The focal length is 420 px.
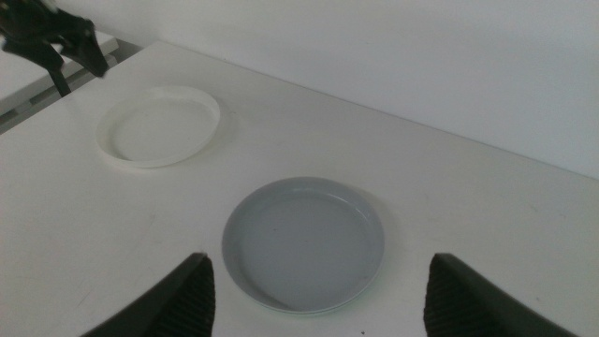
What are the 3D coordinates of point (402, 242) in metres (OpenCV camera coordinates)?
(0.125, 0.091, 0.514)

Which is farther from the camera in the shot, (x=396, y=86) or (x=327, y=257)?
(x=396, y=86)

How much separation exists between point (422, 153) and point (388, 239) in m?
0.166

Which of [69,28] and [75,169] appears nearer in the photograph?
[69,28]

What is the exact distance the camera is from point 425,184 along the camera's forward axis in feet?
1.905

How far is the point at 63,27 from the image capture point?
0.510 metres

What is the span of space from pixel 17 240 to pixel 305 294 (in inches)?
14.80

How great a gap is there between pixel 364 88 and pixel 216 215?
320 mm

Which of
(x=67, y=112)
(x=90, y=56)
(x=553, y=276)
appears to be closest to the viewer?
(x=553, y=276)

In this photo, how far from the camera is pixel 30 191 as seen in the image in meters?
0.597

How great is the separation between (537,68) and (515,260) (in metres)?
0.237

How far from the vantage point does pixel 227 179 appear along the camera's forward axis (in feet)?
1.963

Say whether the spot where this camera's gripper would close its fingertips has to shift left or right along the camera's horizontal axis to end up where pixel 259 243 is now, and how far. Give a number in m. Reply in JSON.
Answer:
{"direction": "left", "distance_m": 0.055}

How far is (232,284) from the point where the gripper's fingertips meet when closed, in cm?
38.3

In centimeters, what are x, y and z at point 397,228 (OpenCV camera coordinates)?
(12.2, 7.7, 53.0)

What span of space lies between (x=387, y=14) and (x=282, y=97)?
23.1 cm

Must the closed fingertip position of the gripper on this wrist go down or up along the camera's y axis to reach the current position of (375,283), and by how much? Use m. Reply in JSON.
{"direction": "down", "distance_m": 0.098}

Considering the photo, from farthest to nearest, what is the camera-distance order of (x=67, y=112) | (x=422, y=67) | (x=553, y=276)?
(x=67, y=112)
(x=422, y=67)
(x=553, y=276)

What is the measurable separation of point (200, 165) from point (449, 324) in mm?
551

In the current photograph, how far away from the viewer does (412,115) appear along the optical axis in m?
0.675

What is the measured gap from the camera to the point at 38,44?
0.539 metres

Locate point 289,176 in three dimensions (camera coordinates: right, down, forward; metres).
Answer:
(-0.014, 0.013, 0.597)

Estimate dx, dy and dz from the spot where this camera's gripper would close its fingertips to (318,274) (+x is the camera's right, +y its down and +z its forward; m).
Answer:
(0.015, 0.090, 0.362)

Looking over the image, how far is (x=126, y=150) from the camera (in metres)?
0.652

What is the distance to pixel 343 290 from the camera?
46.6cm

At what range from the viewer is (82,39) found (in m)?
0.532

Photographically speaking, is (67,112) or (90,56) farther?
(67,112)
